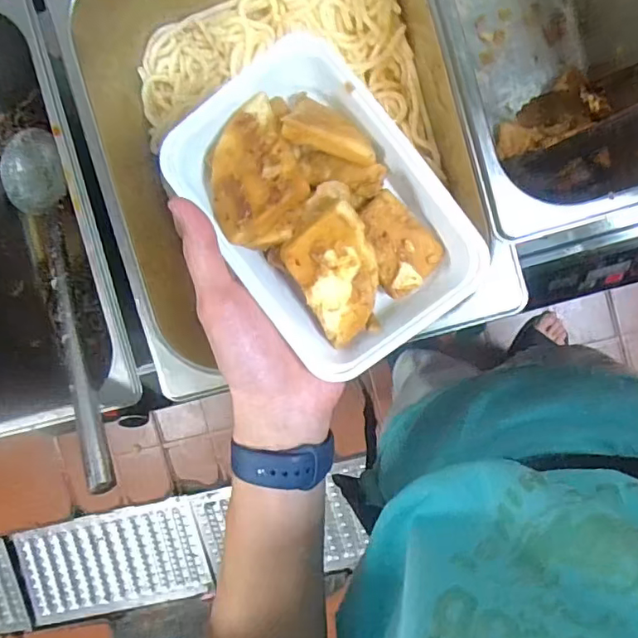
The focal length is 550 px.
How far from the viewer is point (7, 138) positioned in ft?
1.775

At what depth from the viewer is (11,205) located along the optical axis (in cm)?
53.9

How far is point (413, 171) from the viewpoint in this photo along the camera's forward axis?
0.287 meters

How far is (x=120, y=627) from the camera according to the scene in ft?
5.378

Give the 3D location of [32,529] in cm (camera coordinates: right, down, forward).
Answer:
(-86.9, 63.7, 166.5)

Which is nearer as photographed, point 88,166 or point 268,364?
point 268,364

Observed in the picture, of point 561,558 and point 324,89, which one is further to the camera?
point 324,89

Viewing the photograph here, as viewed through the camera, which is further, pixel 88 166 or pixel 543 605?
pixel 88 166

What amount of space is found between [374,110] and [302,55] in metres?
0.050

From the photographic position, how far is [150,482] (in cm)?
160.5

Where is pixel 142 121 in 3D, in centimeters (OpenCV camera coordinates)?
(-14.8, -16.6, 46.0)

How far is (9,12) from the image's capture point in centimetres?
38.8

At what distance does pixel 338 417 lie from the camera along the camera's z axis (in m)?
1.022

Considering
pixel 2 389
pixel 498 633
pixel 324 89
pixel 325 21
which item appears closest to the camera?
pixel 498 633

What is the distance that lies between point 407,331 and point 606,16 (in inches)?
13.39

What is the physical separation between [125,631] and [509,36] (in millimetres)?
1809

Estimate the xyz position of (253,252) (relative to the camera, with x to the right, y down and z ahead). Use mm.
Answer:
(-37, -38, 309)

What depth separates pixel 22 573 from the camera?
1.690 metres

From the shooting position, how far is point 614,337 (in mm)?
1290

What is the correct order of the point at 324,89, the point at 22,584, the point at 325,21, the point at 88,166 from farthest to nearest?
the point at 22,584 → the point at 325,21 → the point at 88,166 → the point at 324,89

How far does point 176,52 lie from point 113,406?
29.8cm

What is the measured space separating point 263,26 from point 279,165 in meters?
0.231

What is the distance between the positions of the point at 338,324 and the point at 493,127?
0.294 meters
